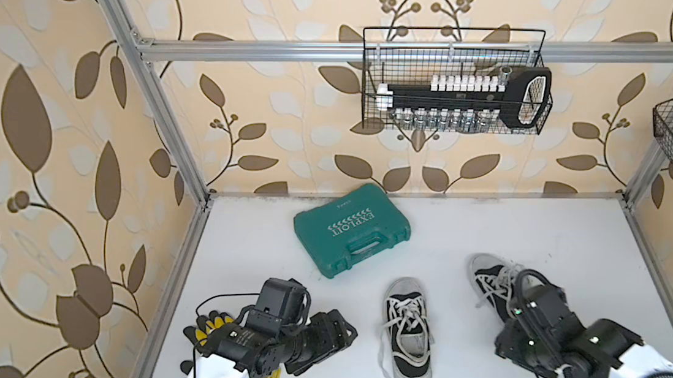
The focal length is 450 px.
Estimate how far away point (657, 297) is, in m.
1.031
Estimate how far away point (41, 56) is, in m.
0.706
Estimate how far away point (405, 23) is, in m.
0.907
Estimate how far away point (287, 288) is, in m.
0.621
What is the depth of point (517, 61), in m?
0.935
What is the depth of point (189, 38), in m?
0.935
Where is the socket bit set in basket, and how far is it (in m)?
(520, 96), 0.850 m
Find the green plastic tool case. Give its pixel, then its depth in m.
(346, 230), 1.089 m
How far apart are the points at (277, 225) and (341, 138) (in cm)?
28.2
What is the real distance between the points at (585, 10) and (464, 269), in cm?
58.9
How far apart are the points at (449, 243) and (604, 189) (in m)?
0.485
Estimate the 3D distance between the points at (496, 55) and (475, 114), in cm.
14.4
